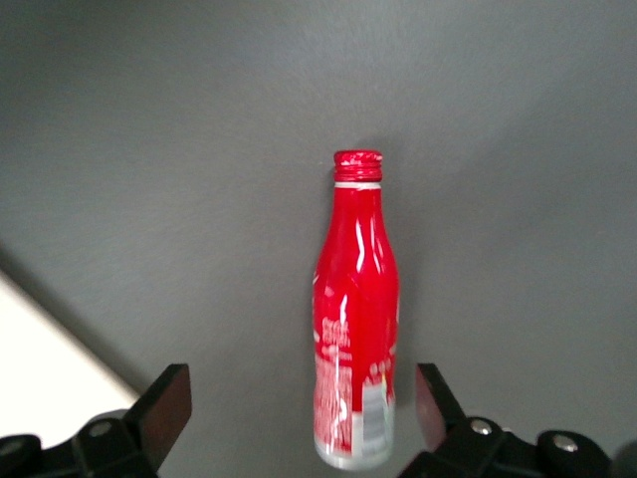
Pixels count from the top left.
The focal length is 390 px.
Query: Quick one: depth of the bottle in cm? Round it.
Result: 19
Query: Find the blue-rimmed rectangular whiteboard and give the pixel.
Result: no blue-rimmed rectangular whiteboard visible
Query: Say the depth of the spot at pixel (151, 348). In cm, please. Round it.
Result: 26
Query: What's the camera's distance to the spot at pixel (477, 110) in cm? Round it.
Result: 25
